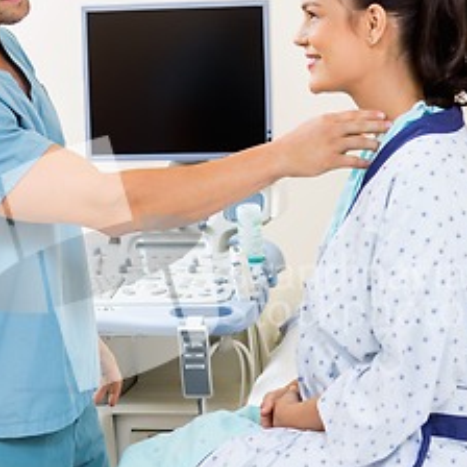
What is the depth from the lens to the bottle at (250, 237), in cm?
421.1
